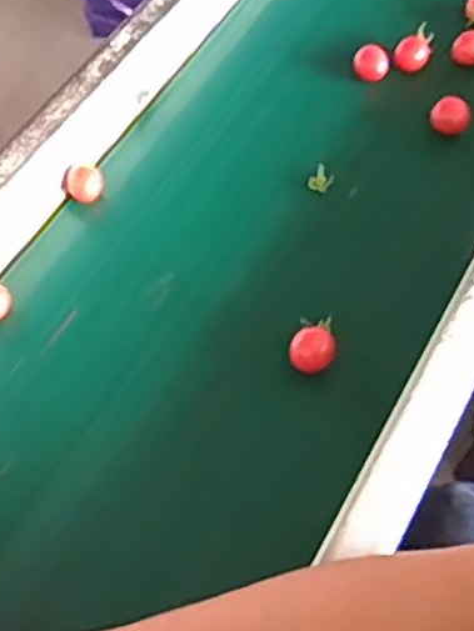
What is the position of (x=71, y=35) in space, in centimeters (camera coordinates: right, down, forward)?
(-31.9, -53.4, 169.1)

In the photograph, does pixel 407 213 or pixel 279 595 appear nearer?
pixel 279 595

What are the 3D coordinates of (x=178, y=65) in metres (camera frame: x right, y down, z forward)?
(-0.050, -0.207, 0.735)

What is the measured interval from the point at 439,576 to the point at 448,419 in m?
0.137

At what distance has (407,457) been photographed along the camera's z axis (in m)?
0.474

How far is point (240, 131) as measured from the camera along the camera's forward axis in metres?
0.724

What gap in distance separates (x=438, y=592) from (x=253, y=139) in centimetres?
44.6

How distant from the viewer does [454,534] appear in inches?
24.50

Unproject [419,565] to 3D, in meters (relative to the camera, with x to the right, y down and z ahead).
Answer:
(0.083, 0.115, 0.381)

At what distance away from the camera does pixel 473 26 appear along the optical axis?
2.541ft

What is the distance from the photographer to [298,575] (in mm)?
397

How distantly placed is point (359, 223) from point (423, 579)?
0.357 metres

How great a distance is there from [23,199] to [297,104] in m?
0.247

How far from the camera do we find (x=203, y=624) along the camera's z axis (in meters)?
0.381

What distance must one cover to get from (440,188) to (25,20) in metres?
1.235

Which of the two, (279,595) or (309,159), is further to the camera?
(309,159)

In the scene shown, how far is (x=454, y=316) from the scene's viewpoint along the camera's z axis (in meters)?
0.539

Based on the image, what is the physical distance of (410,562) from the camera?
1.261ft

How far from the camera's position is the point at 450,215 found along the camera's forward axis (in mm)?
687

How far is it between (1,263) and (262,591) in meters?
0.329
